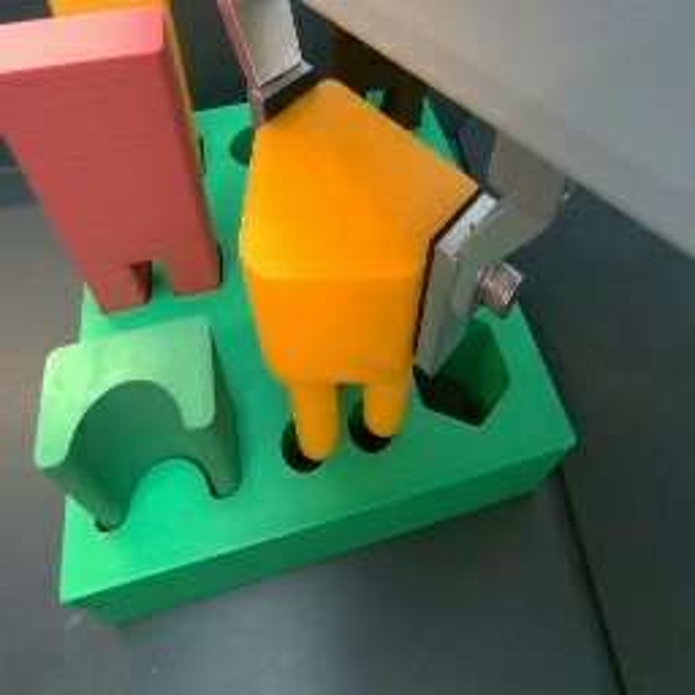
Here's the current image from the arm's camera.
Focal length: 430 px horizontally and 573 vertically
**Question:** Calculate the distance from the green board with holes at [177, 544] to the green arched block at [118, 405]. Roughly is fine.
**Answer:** 5 centimeters

